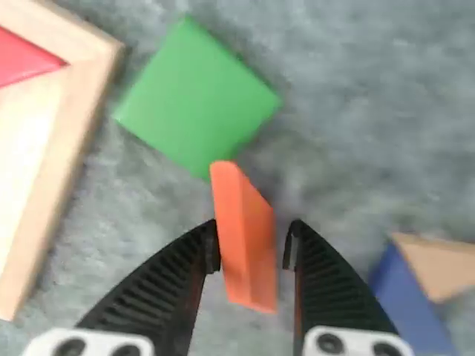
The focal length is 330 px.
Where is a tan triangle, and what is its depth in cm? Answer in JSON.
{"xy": [442, 265], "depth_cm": 12.3}
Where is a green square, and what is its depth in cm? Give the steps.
Location: (195, 104)
Endpoints: (148, 64), (241, 145)
Span in the image = sqrt((241 - 148)^2 + (145 - 64)^2) = 123 px
Actual span ≈ 3.4 cm
Depth = focal length * actual span / span in the image = 330 * 3.4 / 123 = 9.1 cm
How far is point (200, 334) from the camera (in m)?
0.150
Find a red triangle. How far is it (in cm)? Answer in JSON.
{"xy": [24, 61], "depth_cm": 9.4}
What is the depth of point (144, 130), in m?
0.100
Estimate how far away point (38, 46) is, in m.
0.093
